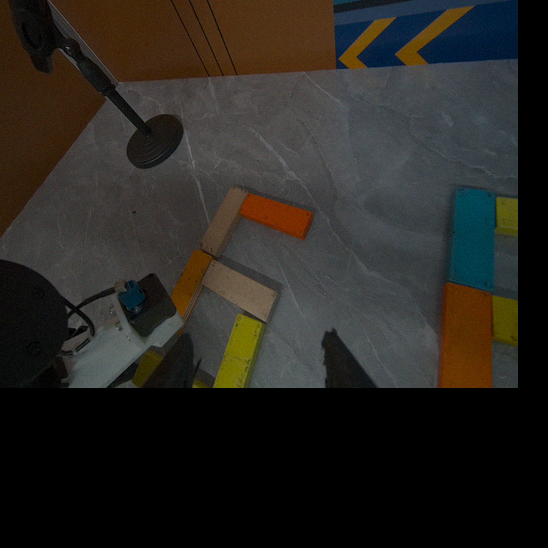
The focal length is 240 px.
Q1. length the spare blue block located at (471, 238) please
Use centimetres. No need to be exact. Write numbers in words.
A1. Nine centimetres

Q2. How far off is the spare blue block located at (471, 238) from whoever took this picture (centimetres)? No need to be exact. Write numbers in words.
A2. Twenty-one centimetres

